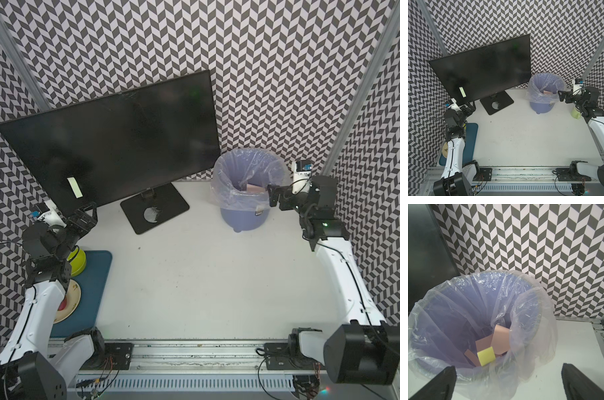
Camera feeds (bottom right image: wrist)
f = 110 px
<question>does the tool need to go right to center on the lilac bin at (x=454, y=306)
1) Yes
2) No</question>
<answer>2</answer>
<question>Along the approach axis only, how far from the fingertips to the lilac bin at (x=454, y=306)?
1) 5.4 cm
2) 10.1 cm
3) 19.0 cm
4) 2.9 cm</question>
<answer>3</answer>
